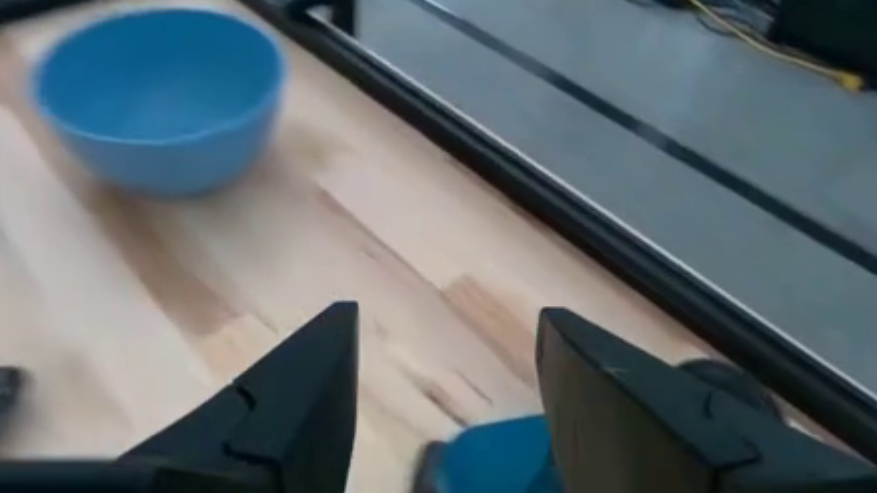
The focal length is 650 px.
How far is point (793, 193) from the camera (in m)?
1.876
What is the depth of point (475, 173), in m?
0.463
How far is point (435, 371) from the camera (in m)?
0.347
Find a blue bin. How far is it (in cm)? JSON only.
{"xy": [161, 81], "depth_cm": 46.2}
